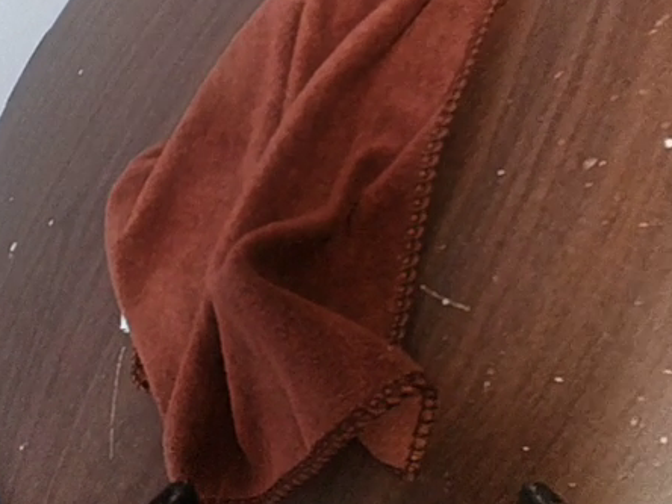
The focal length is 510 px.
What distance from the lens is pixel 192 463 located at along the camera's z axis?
0.532 ft

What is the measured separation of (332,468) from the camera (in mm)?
162

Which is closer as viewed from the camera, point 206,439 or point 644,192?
point 644,192

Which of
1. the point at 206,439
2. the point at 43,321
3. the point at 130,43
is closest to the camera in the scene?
the point at 206,439

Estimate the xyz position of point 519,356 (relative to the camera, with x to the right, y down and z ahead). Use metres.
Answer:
(0.055, 0.031, 0.143)

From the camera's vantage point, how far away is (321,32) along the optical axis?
0.612 ft

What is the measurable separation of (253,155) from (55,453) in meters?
0.200

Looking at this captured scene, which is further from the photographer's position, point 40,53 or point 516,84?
point 40,53

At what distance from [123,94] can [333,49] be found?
6.72 inches

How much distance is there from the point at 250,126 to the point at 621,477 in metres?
0.180

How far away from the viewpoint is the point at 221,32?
0.840 ft

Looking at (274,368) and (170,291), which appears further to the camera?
(170,291)

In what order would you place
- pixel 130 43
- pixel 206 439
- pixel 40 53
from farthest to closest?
pixel 40 53
pixel 130 43
pixel 206 439

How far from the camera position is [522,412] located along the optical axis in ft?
0.453

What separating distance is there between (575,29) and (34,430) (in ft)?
1.114

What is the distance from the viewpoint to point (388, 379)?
0.133 m

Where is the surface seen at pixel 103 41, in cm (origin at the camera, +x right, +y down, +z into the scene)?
(-17.3, -15.5, 33.0)

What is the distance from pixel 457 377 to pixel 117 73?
28.5 centimetres

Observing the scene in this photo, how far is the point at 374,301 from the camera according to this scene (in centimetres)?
16.3

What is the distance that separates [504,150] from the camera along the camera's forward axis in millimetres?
162

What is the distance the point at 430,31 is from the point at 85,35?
31.0cm

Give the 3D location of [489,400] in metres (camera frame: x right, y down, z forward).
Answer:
(0.046, 0.045, 0.144)

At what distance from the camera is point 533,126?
15.8 cm
